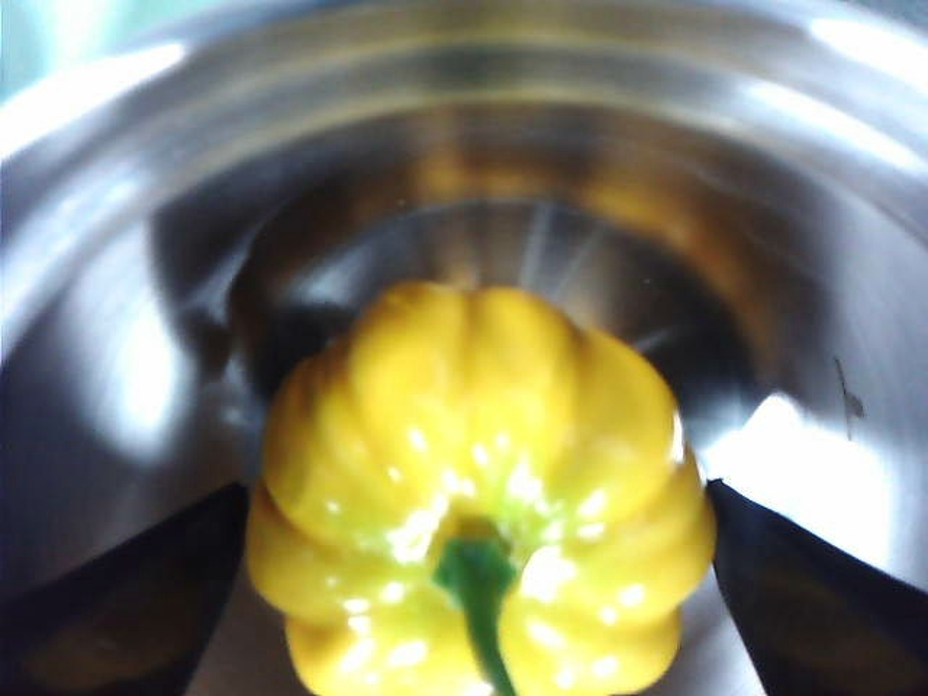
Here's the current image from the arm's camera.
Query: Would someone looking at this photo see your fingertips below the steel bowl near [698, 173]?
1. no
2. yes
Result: 2.
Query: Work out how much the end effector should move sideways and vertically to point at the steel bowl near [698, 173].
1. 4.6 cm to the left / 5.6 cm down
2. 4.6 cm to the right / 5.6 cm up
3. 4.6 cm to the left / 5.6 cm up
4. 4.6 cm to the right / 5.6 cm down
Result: 2.
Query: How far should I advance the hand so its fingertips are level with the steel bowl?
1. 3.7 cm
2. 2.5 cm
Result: 1.
